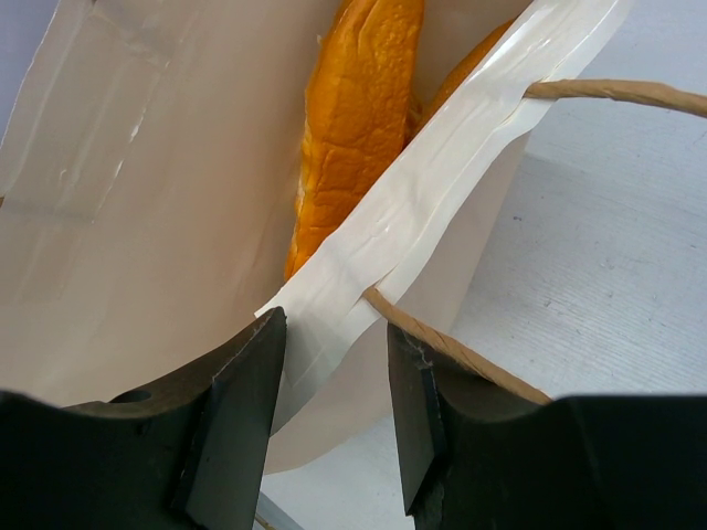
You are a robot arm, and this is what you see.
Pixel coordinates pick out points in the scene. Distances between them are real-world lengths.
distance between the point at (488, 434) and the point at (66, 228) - 193mm
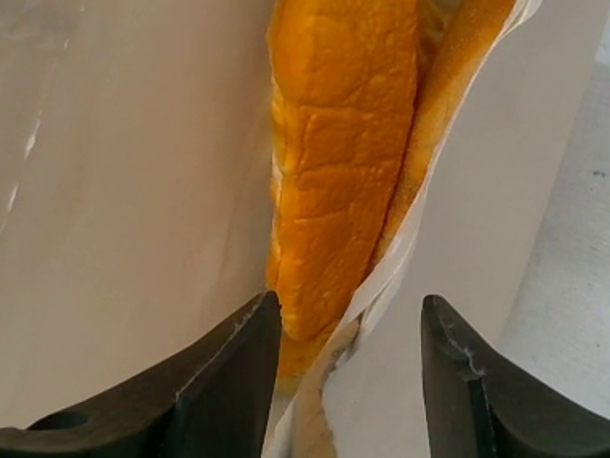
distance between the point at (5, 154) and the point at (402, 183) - 180mm
